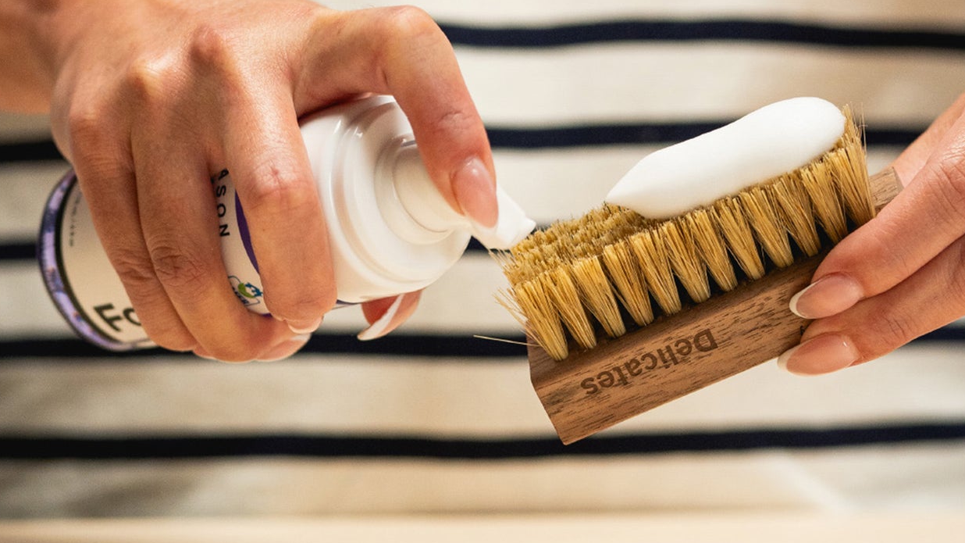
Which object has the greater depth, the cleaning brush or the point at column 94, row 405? The point at column 94, row 405.
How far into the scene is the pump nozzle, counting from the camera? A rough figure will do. 39 centimeters.
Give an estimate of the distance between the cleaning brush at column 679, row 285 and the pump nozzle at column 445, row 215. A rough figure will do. 7 centimeters.
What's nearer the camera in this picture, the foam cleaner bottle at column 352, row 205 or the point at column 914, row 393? The foam cleaner bottle at column 352, row 205.
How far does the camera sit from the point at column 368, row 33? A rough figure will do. 37 centimeters.
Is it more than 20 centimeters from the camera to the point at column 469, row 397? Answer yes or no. Yes.
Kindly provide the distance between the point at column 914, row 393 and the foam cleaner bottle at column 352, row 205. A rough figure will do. 27 centimeters.
